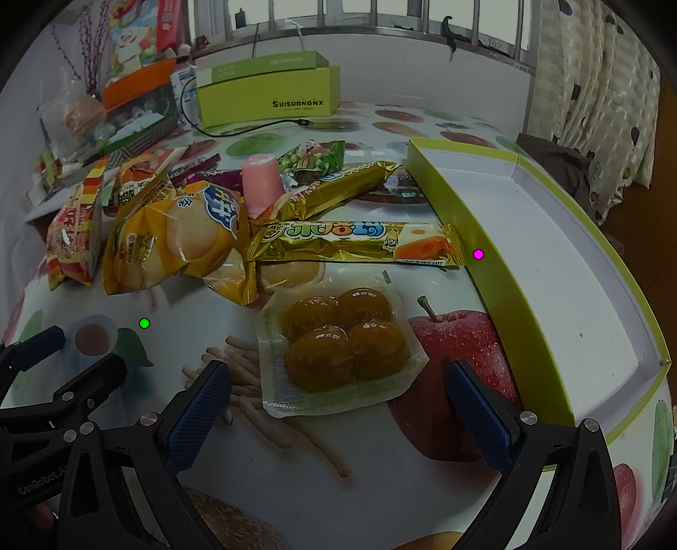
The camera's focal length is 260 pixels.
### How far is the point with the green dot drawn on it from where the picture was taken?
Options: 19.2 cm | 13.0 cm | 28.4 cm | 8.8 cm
13.0 cm

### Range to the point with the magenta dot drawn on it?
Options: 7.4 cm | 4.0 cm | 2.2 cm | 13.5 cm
13.5 cm

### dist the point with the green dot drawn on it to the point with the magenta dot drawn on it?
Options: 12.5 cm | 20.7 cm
20.7 cm

